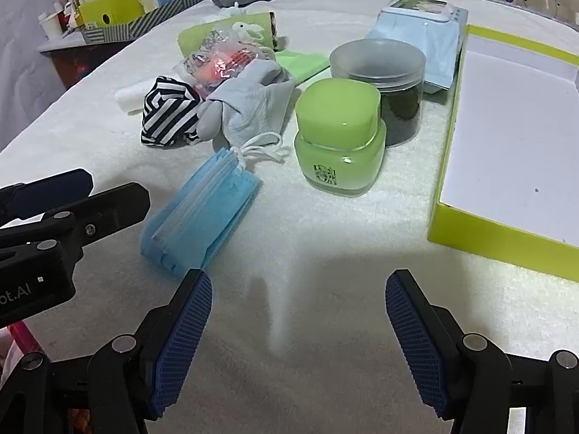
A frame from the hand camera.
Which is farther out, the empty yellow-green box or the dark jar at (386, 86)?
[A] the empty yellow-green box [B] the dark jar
B
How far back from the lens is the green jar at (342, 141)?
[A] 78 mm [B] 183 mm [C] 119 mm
B
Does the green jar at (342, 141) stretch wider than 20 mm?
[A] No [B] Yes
B
